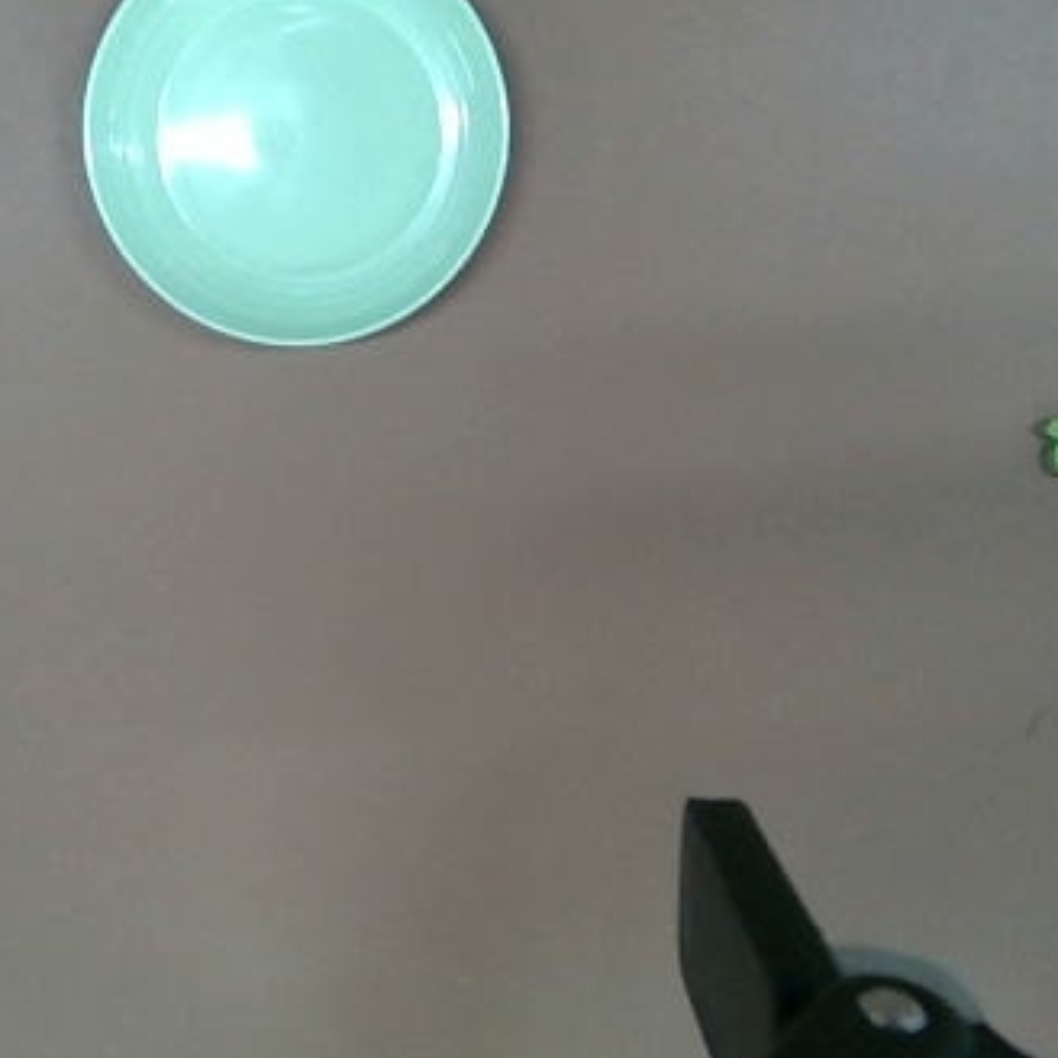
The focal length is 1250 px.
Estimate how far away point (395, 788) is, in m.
0.657
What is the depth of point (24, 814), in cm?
65.8
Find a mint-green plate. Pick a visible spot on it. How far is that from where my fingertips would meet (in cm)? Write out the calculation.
Where the fingertips would meet: at (312, 870), depth ≈ 16.4 cm
Mint-green plate: at (298, 108), depth ≈ 60.3 cm
Forward = object depth - fingertip depth = 60.3 - 16.4 = 43.9 cm
Right of the fingertips ≈ -3.4 cm
Down from the fingertips ≈ -20.2 cm
Distance = sqrt(forward^2 + right^2 + down^2) = sqrt(43.9^2 + (-3.4)^2 + (-20.2)^2) = 48.4 cm
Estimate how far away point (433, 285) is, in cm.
59.8
